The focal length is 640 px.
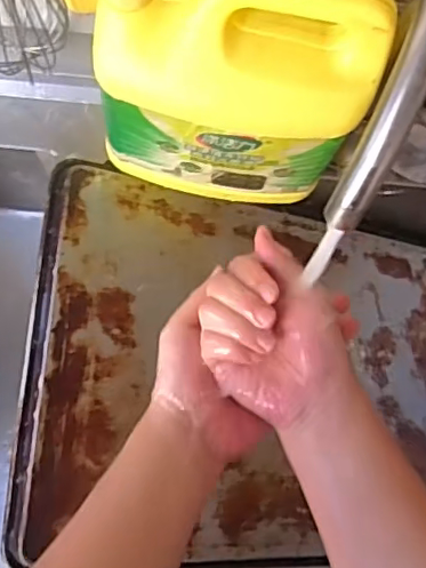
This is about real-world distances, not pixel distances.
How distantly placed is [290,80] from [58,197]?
0.917ft

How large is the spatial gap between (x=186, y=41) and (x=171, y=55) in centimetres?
1.7

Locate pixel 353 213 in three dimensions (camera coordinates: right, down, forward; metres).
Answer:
(0.085, -0.044, 0.396)

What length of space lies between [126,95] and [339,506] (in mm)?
341

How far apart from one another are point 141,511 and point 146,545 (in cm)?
2.0

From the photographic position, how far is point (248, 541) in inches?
27.82

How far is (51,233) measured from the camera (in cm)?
63.3

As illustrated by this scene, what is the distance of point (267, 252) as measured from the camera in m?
0.490

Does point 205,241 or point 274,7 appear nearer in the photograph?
point 274,7

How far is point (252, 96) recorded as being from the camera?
1.569ft

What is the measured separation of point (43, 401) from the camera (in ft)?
1.977

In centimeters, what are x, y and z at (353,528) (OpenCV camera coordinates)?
(9.1, 16.0, 44.8)

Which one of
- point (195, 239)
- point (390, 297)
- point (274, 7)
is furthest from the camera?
point (390, 297)

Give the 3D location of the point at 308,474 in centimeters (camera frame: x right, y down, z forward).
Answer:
(6.6, 13.2, 47.1)

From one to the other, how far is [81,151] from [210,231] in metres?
0.170

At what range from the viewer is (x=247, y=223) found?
0.732m

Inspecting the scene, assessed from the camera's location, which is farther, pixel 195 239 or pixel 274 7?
pixel 195 239

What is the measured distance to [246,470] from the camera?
2.354ft

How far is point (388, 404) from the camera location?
0.842m

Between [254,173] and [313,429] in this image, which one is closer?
[313,429]

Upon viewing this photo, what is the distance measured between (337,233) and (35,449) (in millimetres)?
353

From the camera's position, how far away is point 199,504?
46.0 cm

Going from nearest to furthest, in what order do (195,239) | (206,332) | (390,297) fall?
(206,332)
(195,239)
(390,297)
